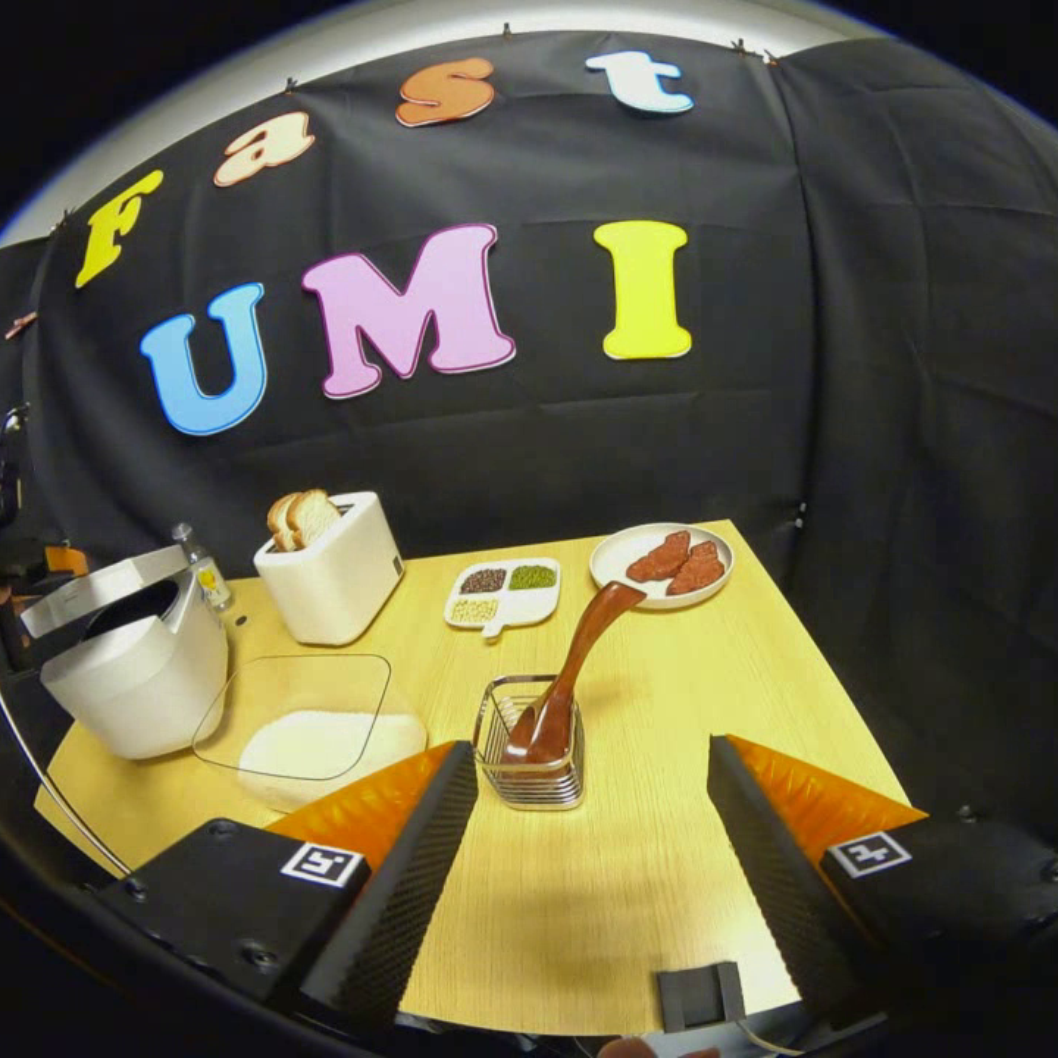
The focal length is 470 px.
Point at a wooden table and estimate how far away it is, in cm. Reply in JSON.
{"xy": [614, 880], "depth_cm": 26.0}
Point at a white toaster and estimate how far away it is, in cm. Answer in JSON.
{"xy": [334, 581], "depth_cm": 55.8}
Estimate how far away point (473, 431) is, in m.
0.79
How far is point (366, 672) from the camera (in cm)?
40.8
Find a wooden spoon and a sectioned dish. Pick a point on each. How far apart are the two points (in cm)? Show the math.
Wooden spoon: pixel (570, 669), depth ≈ 35.5 cm
Sectioned dish: pixel (500, 592), depth ≈ 64.2 cm
Difference in the image plane ≈ 10.9 cm
Depth difference = 64.2 - 35.5 = 28.7 cm
Distance = sqrt(difference in the image plane^2 + depth difference^2) = sqrt(10.9^2 + 28.7^2) = 30.7 cm
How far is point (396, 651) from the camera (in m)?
0.57
